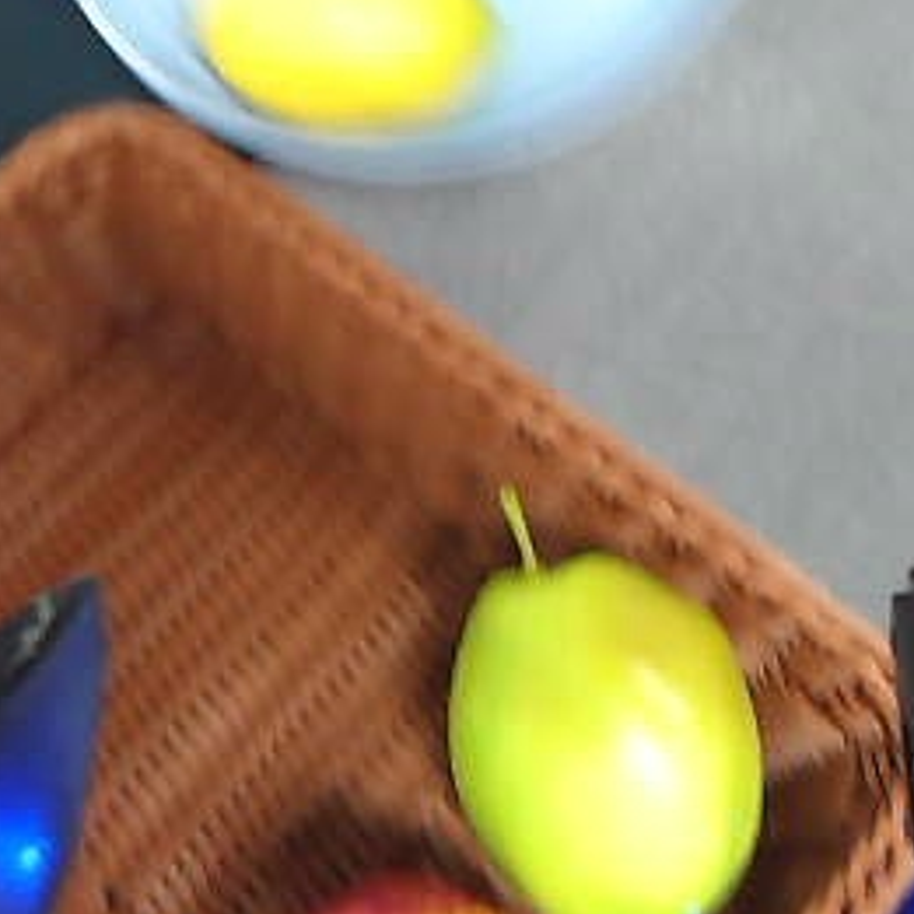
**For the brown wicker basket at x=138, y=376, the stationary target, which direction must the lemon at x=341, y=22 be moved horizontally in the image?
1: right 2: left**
2: left

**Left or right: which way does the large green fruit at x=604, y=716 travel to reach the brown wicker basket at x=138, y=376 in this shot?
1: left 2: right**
1: left

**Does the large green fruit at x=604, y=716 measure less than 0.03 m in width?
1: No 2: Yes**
1: No

